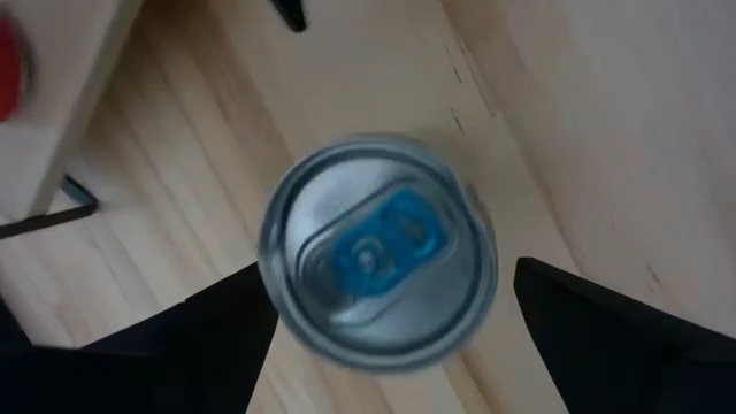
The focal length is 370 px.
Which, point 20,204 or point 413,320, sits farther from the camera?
point 20,204

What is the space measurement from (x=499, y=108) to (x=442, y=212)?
0.128 metres

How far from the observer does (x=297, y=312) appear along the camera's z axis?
3.24 inches

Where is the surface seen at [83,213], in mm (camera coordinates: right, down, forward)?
(-192, 2, 247)

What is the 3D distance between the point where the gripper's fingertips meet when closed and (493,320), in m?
0.122

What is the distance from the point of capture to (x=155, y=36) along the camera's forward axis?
0.220 meters

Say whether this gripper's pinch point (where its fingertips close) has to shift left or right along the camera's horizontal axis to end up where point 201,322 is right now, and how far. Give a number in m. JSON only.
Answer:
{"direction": "left", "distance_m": 0.040}

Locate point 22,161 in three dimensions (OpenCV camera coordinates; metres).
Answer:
(-0.189, -0.026, 0.200)

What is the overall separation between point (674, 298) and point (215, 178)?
260 mm

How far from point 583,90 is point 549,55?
0.077 ft

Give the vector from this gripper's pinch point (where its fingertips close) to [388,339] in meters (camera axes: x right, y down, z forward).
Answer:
(-0.006, 0.009, -0.028)

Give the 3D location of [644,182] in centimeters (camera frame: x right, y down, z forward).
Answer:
(13.2, -1.4, 17.8)

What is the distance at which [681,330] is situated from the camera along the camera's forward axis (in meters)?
0.065

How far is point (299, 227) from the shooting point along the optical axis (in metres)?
0.083

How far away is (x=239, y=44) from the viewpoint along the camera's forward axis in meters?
0.210

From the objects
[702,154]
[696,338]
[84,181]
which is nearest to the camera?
[696,338]

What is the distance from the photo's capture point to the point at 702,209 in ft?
0.574

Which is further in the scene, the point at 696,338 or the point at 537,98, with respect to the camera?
the point at 537,98

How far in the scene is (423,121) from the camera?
196 millimetres

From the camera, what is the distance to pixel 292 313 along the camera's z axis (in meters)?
0.082

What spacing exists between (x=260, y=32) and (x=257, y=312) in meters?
0.175

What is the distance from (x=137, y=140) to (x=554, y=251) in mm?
258

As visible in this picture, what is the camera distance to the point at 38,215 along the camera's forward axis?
217mm

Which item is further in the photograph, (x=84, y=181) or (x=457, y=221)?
(x=84, y=181)

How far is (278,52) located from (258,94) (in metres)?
0.026

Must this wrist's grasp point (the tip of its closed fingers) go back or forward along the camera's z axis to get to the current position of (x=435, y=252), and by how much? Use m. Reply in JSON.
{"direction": "back", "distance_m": 0.029}

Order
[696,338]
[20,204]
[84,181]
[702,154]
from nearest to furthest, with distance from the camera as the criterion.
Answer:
[696,338] < [702,154] < [20,204] < [84,181]
